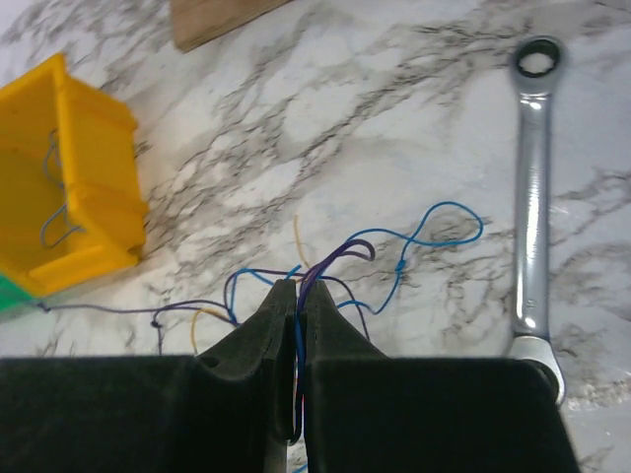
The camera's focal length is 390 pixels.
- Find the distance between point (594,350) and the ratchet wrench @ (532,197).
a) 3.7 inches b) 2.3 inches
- a
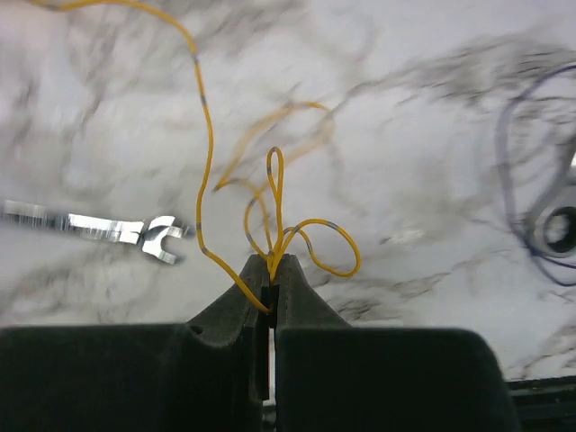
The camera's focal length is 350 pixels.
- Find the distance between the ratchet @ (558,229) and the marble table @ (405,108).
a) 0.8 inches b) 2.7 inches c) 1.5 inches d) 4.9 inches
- d
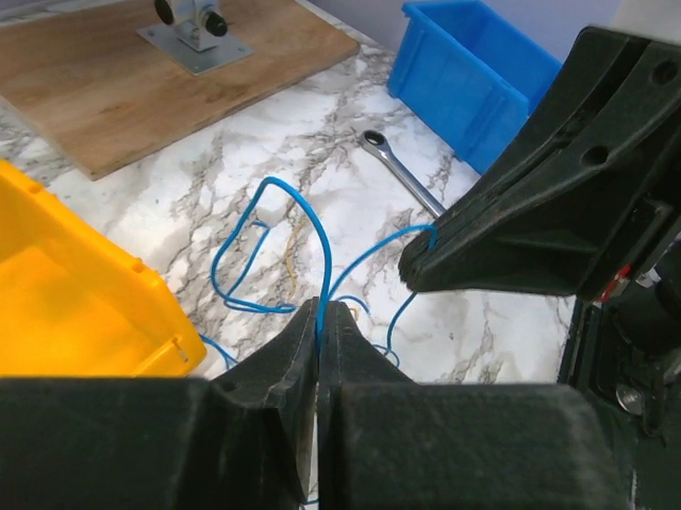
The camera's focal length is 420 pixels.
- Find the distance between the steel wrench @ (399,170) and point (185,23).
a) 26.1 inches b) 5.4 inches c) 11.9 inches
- c
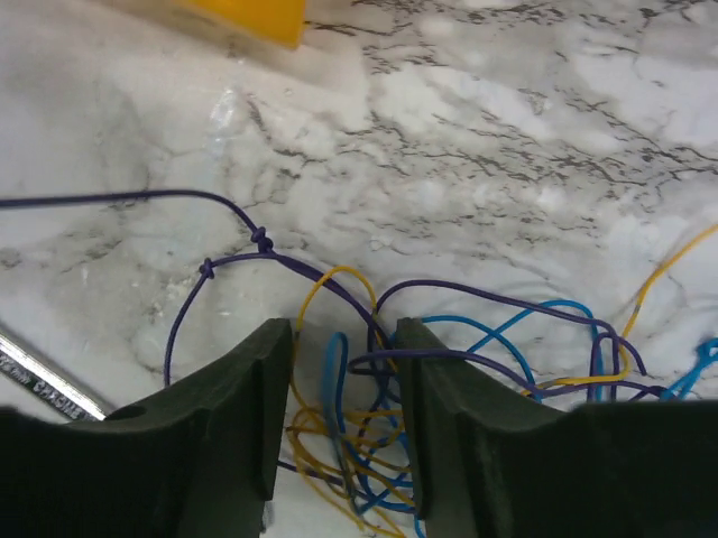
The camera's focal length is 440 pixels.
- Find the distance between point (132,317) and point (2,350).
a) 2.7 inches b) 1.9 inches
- b
